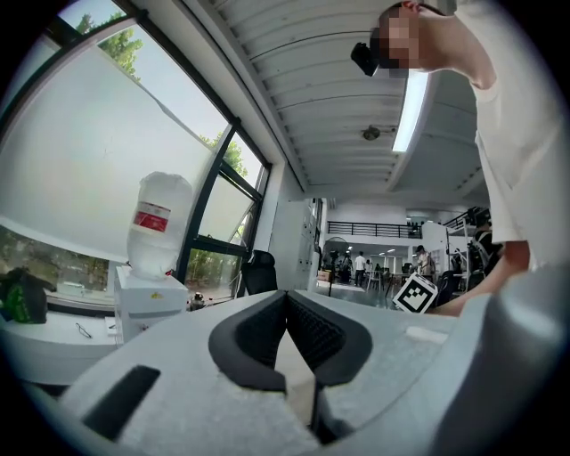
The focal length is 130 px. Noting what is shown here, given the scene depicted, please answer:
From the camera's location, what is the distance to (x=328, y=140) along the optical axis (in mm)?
1885

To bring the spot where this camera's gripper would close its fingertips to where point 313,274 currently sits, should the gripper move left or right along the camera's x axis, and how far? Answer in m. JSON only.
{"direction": "right", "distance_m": 0.507}

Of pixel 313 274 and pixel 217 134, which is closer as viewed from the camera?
pixel 217 134

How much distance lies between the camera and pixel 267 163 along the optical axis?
2.23 m

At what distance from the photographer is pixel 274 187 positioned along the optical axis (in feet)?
6.75

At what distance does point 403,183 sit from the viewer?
7.651ft

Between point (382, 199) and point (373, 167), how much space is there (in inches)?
34.47

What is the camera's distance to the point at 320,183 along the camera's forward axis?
10.167 feet

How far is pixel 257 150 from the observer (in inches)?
76.11

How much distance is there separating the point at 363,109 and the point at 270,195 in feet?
5.77

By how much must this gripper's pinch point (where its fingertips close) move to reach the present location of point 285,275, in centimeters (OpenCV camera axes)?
(-1.1, 58.2, 147.1)

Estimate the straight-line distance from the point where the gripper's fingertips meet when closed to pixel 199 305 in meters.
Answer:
1.36

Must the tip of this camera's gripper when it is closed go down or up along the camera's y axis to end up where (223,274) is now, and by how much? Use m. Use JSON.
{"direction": "down", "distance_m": 0.581}

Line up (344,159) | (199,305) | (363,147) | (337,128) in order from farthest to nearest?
(344,159)
(363,147)
(337,128)
(199,305)

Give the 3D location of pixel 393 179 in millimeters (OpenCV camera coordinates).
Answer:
(2071, -852, 2135)

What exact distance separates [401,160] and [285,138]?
1.91 meters

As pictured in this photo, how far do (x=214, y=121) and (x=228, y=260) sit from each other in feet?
5.40

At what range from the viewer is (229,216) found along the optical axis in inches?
63.78

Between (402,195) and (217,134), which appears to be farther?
(402,195)

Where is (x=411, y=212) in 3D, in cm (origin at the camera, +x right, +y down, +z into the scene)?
(452.6, -40.0, 380.0)

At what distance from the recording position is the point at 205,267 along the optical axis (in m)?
1.27

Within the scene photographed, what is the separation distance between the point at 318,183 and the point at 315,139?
1.32 m

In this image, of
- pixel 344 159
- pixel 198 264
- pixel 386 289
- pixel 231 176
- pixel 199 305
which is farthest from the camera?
pixel 386 289

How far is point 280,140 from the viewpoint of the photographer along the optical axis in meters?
1.85

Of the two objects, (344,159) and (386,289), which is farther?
(386,289)

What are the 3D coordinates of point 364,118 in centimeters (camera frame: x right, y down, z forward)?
(103.6, -138.8, 135.2)

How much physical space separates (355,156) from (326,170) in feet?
2.22
